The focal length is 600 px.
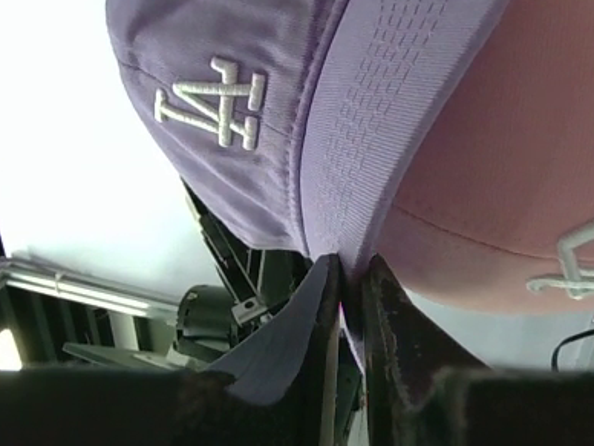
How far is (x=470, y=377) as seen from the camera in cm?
3.4

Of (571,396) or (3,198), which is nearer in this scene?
(571,396)

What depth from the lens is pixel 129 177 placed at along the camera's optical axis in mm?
871

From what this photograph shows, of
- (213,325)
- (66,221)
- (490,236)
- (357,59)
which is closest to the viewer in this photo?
(357,59)

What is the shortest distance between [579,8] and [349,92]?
0.227ft

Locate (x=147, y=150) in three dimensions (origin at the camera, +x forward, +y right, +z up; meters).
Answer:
(0.831, -0.201, 0.098)

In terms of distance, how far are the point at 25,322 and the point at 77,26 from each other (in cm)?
239.7

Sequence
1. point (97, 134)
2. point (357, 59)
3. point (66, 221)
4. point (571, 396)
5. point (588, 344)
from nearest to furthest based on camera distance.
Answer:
point (571, 396) < point (357, 59) < point (588, 344) < point (97, 134) < point (66, 221)

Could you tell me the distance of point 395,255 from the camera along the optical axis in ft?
0.60

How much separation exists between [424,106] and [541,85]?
0.05m

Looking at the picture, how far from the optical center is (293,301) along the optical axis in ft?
0.35

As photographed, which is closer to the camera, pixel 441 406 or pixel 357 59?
pixel 441 406

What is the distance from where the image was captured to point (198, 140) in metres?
0.18

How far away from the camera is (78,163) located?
89.0 centimetres

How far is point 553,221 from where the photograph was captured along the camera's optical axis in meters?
0.17

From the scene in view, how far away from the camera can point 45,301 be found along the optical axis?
2.95 m

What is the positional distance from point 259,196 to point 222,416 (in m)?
0.14

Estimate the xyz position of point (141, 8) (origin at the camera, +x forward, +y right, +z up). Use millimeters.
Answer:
(182, -47, 65)

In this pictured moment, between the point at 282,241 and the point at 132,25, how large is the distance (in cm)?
8.0

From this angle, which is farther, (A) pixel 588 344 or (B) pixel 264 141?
(A) pixel 588 344

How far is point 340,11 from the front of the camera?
6.02 inches

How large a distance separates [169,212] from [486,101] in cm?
75.3

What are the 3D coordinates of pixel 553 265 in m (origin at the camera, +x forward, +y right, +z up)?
(0.175, 0.077, -0.013)
